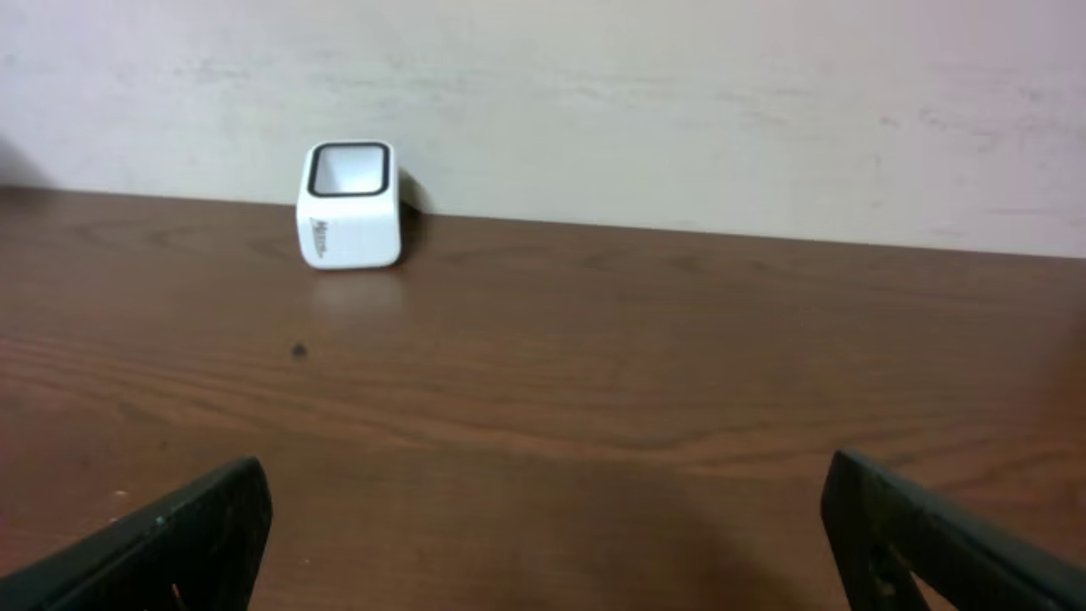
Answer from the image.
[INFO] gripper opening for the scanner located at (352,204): 8.5 cm
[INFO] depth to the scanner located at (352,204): 47.6 cm
